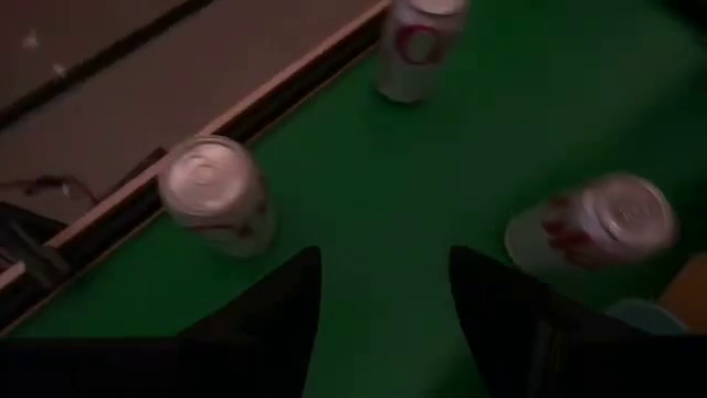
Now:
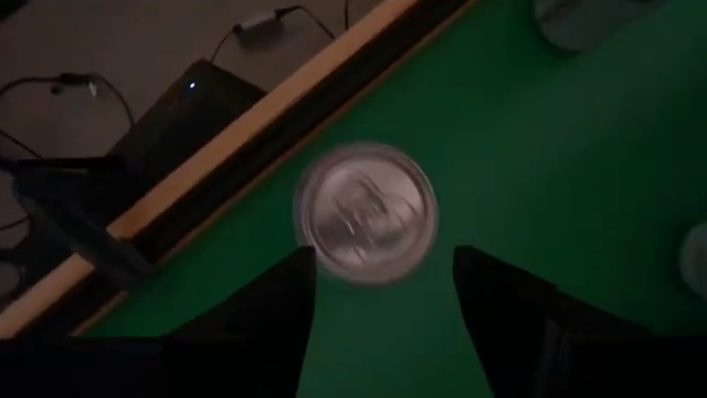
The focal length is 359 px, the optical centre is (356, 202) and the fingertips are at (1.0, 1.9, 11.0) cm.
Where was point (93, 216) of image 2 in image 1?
[27, 229]
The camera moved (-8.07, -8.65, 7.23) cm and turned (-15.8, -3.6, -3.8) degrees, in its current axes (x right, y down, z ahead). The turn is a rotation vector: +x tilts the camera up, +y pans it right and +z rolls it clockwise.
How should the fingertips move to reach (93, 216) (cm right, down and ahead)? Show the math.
Same point in image 1: (27, 229)
Lens distortion: small
Without the rotation = (27, 229) rotated by (15.8, 3.6, 3.8) degrees = (61, 109)
Parallax in y = 109 - 216 = -107 px
Pixels from centre = 109 - 202 = -93 px
Depth = (focal length * move down - pixels from centre * move ahead) / parallax = (359 * (-8.65) - (-93) * 7.23) / (-107) = (-3105.35 - (-672.39)) / (-107) = -2432.96 / (-107) = 22.7 cm
Right of the camera ≈ -16.8 cm
Down from the camera ≈ 0.9 cm
From the fingertips = (right, down, depth) - fingertips = (-16.8, 0.9, 22.7) - (1.0, 1.9, 11.0) = (-17.8, -1.0, 11.7) cm
Between the fingers? no
